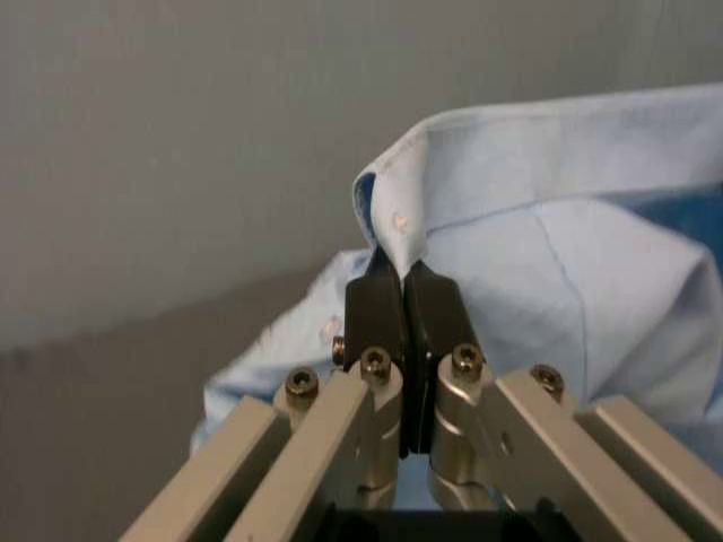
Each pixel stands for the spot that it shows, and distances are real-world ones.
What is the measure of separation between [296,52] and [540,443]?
0.468 m

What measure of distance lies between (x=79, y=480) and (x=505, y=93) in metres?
0.632

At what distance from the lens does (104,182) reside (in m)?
0.443

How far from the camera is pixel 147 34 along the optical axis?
407mm

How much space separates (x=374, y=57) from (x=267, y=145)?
16.8 cm

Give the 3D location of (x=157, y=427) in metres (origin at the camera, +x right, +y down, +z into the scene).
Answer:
(-0.184, 0.106, 0.338)

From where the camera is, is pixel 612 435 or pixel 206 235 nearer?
pixel 612 435

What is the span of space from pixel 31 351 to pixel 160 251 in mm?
170

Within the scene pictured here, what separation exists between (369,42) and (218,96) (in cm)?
20.1

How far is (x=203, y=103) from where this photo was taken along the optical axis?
1.469ft

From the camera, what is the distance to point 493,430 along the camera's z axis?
0.083 m

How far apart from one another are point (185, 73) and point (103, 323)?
10.74 inches

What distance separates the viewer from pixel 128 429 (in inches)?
13.41

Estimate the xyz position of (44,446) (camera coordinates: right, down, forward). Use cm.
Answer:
(-27.8, 11.5, 32.7)

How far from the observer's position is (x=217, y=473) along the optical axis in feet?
0.219

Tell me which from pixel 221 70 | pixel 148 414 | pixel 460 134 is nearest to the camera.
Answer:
pixel 460 134

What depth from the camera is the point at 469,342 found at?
10.3 cm

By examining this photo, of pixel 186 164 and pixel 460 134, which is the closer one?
pixel 460 134

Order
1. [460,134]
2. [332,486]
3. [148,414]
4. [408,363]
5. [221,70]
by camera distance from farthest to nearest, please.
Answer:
[221,70] → [148,414] → [460,134] → [408,363] → [332,486]

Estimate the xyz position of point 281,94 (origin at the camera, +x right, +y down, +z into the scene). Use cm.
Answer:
(-9.8, -17.3, 47.2)

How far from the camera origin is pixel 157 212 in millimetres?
474

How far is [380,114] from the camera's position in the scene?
524 millimetres

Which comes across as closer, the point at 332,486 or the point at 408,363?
the point at 332,486
